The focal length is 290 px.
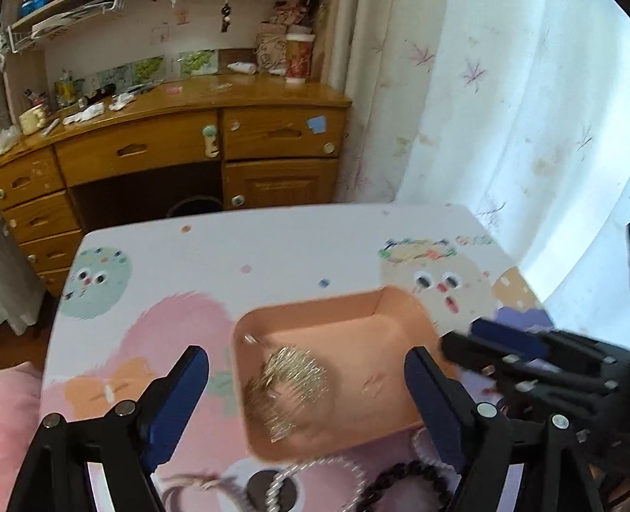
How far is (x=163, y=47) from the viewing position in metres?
0.80

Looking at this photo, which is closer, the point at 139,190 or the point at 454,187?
the point at 454,187

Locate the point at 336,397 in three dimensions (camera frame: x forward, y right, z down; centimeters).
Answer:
(22.9, 1.9, 12.2)

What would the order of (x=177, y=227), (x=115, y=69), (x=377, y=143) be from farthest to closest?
(x=115, y=69) > (x=377, y=143) > (x=177, y=227)

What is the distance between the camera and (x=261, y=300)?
29.6 cm

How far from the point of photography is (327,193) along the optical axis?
0.90m

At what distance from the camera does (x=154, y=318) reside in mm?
261

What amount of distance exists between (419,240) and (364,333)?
18.9 cm

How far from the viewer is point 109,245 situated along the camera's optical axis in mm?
321

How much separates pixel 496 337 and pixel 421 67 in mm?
546

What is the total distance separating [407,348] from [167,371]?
0.769 feet

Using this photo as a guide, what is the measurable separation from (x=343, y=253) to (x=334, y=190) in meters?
0.58

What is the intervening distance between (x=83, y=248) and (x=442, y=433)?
0.45 metres

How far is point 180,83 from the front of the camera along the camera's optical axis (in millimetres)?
782

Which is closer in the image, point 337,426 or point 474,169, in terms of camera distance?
point 337,426

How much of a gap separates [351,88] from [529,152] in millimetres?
543

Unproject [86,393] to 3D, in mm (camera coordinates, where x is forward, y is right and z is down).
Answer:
(186, -218, 128)

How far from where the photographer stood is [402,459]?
0.19 meters

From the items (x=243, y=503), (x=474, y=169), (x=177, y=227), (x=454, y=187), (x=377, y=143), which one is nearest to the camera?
(x=243, y=503)

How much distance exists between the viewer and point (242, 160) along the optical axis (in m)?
0.75

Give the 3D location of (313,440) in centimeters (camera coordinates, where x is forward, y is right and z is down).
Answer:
(19.9, 0.0, 14.8)

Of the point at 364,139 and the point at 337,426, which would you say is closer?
the point at 337,426

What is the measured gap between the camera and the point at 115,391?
0.20m
